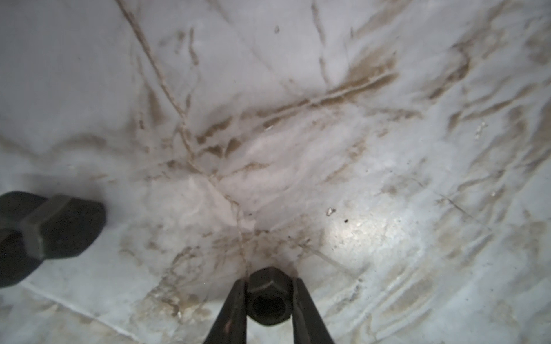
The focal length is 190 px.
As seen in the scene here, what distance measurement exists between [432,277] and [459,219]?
0.096ft

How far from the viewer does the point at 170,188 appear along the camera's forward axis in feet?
0.27

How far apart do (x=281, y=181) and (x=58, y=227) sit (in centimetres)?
8.2

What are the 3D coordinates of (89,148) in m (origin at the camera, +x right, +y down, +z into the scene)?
(-0.077, -0.009, 0.079)

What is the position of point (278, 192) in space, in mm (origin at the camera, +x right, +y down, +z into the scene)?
(1, 8, 84)

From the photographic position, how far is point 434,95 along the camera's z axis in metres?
0.08

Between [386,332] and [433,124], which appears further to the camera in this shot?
[386,332]

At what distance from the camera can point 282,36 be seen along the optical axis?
0.07 meters

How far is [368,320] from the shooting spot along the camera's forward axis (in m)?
0.10

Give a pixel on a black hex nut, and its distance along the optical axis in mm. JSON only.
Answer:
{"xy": [267, 298], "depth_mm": 87}

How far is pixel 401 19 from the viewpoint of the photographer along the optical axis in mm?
70

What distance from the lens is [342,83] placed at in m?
0.07

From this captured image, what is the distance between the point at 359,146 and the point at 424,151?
26 mm

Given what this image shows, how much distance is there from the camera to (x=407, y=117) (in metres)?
0.08

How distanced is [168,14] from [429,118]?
0.10 meters

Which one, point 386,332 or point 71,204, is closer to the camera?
point 71,204

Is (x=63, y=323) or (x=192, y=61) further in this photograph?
(x=63, y=323)

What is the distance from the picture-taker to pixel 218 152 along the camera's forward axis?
3.14 inches
